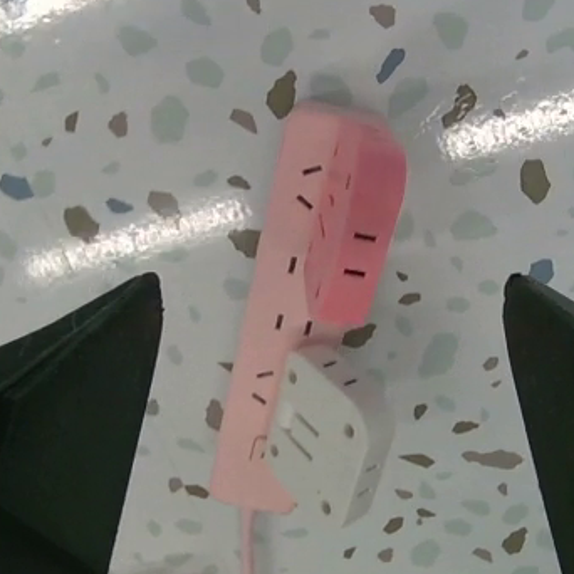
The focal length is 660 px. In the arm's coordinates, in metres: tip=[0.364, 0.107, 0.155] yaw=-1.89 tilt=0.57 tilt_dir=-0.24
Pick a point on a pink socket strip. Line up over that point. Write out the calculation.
Pink socket strip: pixel (341, 170)
Spot straight below the gripper: (343, 209)
Error right in the image: about -0.002 m
Error up in the image: about 0.008 m
Image right, in the arm's axes = (cos(yaw), sin(yaw)) = (cos(-1.89), sin(-1.89)) = (-0.314, -0.949)
Image up, in the arm's axes = (-sin(yaw), cos(yaw)) = (0.949, -0.314)
Move = error right * image right + error up * image up = -0.002 * (-0.314, -0.949) + 0.008 * (0.949, -0.314) = (0.008, -0.001) m
Goal = tip + move = (0.364, 0.107) + (0.008, -0.001) = (0.372, 0.106) m
Length of the move = sqrt(0.008^2 + (-0.001)^2) = 0.008 m
Lined up before the move (within 0.02 m)? 0.008 < 0.02, so yes
